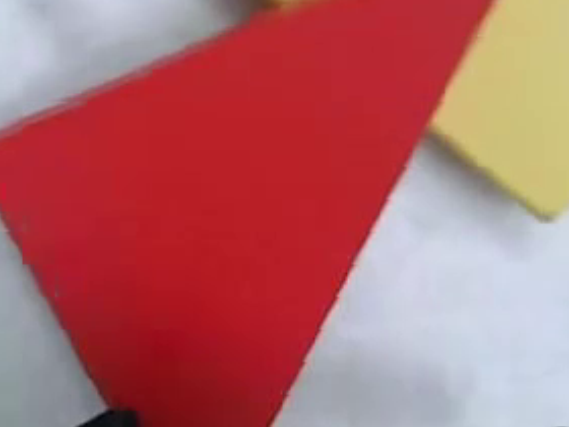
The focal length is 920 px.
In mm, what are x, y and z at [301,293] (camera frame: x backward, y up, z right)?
(-121, -10, 2)

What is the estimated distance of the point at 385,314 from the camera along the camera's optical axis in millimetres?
132

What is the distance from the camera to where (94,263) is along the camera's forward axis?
0.124 meters

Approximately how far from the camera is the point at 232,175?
0.117 m

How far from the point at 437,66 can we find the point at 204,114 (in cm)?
2.8

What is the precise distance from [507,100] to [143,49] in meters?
0.045

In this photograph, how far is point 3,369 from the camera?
0.136 m

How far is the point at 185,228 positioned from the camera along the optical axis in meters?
0.120

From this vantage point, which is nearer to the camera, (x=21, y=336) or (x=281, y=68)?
(x=281, y=68)

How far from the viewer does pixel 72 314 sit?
0.417ft

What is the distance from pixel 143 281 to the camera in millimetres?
124

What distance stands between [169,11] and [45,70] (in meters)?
0.018

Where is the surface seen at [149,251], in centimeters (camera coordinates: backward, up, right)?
(-12.2, -0.5, -1.8)

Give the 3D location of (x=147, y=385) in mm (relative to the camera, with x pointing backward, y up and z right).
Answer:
(-130, -25, -19)

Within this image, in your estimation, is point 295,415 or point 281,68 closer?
point 281,68

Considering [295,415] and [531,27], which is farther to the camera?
[295,415]

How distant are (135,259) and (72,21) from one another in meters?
0.032

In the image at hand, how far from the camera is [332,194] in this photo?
0.116m

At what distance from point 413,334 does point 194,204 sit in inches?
1.49

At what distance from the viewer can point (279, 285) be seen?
12.1 centimetres

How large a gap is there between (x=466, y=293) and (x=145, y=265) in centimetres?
4.4
